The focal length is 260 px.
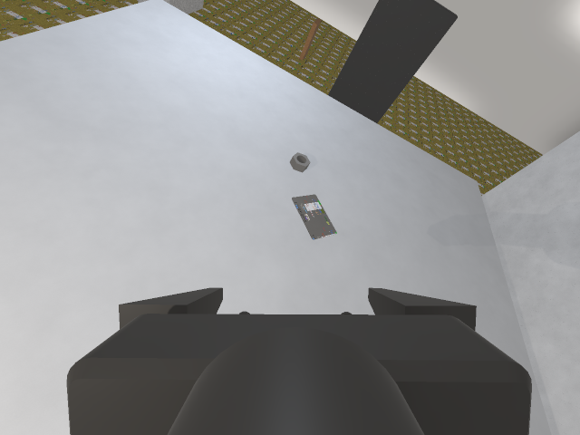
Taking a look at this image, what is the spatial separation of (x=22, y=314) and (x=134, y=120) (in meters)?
0.304

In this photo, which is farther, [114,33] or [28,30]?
[28,30]

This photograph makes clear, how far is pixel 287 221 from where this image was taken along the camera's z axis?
0.429 metres

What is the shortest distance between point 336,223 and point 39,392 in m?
0.408

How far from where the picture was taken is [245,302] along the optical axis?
331mm

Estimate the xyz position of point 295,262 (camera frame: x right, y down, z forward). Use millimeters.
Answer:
(9, 66, 392)

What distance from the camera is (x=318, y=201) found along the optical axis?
18.95 inches

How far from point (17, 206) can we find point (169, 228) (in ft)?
0.517

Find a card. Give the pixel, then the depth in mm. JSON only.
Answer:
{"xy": [314, 217], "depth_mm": 456}

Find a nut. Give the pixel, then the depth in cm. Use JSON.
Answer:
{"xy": [301, 159], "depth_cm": 51.7}

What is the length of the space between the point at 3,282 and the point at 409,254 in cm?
55.5

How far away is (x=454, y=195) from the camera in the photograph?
27.15 inches

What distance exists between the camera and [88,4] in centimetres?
199.0

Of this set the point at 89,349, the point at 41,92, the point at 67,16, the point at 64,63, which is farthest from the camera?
the point at 67,16

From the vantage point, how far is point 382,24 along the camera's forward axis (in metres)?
1.989

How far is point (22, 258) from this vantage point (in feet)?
0.887

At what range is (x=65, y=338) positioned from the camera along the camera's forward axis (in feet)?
0.817

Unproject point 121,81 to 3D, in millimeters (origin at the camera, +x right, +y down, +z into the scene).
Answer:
(-295, -239, 464)

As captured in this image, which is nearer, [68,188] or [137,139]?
[68,188]
